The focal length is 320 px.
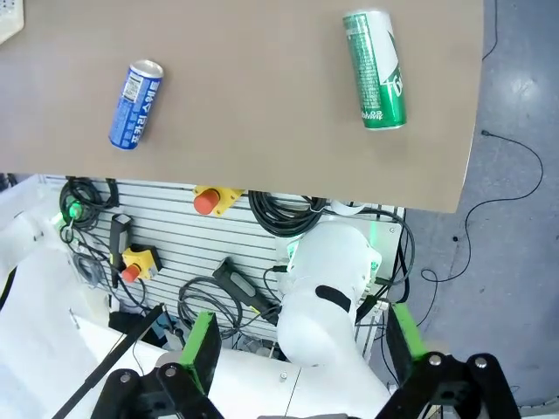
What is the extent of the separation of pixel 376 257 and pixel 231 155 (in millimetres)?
320

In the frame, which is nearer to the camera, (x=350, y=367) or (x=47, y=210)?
(x=350, y=367)

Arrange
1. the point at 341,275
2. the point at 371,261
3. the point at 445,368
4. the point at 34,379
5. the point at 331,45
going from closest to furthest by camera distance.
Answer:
the point at 445,368 → the point at 331,45 → the point at 341,275 → the point at 371,261 → the point at 34,379

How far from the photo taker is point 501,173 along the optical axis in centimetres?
111.3

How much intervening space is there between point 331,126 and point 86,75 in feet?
1.405

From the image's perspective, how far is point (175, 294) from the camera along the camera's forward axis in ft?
2.766

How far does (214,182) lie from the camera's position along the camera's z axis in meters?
0.477

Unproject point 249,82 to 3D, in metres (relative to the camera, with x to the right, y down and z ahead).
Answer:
(-0.041, -0.177, 0.385)

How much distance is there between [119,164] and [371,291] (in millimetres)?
536

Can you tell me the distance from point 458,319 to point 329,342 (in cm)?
157.4

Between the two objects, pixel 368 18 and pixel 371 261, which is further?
pixel 371 261

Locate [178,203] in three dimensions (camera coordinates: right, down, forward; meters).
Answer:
(-0.226, -0.031, 0.674)

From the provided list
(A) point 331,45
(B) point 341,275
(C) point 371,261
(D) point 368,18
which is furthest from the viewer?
(C) point 371,261

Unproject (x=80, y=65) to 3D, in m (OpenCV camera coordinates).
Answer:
(-0.353, -0.270, 0.431)

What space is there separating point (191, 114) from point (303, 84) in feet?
0.559

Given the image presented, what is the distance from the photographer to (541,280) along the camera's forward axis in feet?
4.176

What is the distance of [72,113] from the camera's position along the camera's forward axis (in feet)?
1.600

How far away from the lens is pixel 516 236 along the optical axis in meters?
1.222

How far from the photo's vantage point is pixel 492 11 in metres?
0.817

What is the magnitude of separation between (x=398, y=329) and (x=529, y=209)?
1.508 metres

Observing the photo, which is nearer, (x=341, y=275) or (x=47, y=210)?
(x=341, y=275)

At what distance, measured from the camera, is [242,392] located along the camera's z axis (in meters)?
0.308

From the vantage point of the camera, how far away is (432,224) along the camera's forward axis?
1.336 m
